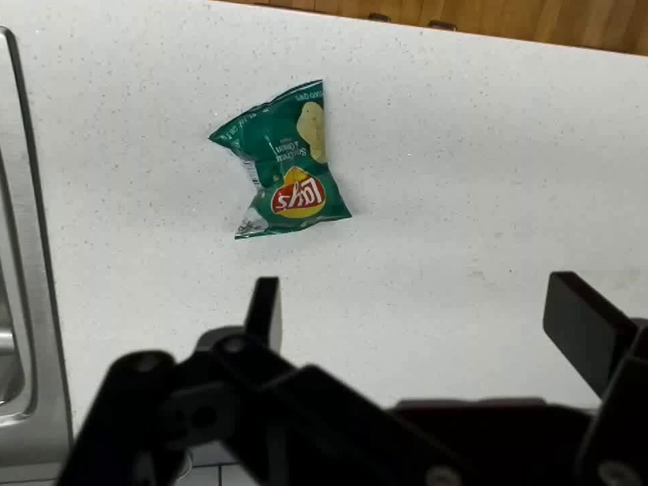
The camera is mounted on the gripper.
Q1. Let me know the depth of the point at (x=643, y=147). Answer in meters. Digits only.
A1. 0.621

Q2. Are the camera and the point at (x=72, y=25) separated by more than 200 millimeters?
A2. yes

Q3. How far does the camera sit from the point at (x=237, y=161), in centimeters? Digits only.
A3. 52.6

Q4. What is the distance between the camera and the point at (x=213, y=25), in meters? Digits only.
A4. 0.460

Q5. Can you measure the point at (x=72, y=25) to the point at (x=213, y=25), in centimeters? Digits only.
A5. 12.4

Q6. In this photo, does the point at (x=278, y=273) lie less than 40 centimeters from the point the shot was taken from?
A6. no

